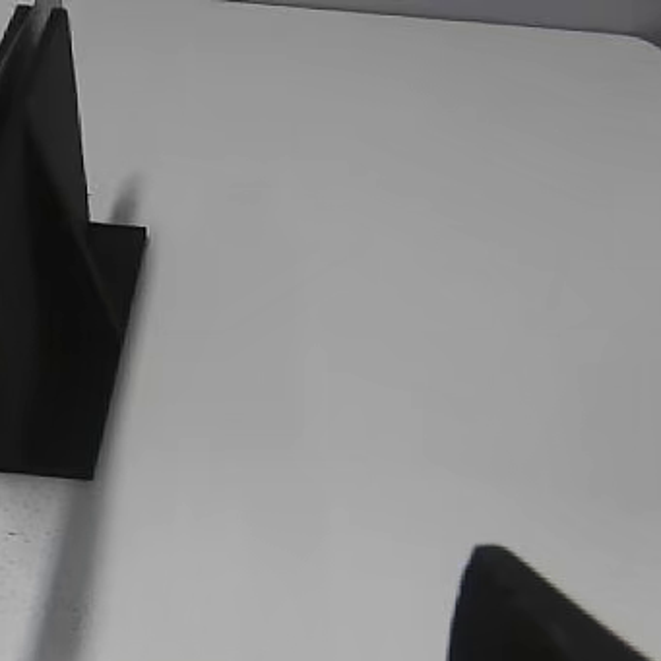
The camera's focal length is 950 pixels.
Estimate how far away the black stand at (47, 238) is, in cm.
41.1
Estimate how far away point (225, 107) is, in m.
0.56
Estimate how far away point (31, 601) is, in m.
0.35
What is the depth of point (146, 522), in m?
0.38
